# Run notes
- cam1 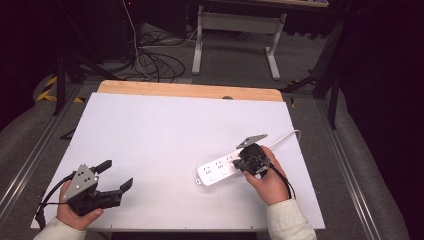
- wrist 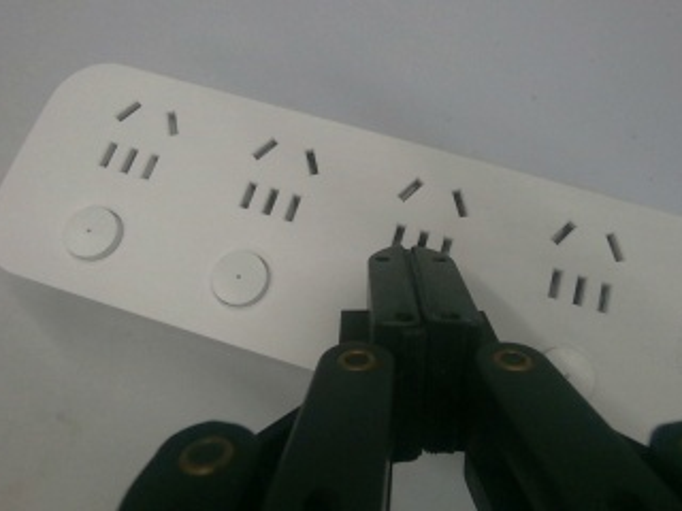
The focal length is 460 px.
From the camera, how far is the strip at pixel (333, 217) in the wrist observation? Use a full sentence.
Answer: Relative to the camera, the strip at pixel (333, 217) in the wrist observation sits at a depth of 12 centimetres.
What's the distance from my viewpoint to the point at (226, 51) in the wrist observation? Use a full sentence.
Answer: The point at (226, 51) in the wrist observation lies at roughly 18 centimetres from the camera.
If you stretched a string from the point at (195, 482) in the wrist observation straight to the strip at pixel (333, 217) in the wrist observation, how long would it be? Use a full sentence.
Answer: The point at (195, 482) in the wrist observation and the strip at pixel (333, 217) in the wrist observation are 8 centimetres apart.
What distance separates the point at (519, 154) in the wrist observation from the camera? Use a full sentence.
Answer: The depth of the point at (519, 154) in the wrist observation is 16 centimetres.
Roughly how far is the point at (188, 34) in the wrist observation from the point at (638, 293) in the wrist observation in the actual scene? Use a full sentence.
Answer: From the point at (188, 34) in the wrist observation to the point at (638, 293) in the wrist observation it is 18 centimetres.
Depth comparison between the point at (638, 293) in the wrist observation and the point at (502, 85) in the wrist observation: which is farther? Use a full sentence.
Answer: Between the point at (502, 85) in the wrist observation and the point at (638, 293) in the wrist observation, the one that lies farther from the camera is the point at (502, 85) in the wrist observation.
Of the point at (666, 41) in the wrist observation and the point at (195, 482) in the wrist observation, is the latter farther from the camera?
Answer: no
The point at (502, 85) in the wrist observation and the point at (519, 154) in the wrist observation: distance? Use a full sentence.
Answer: A string stretched from the point at (502, 85) in the wrist observation to the point at (519, 154) in the wrist observation would measure 3 centimetres.
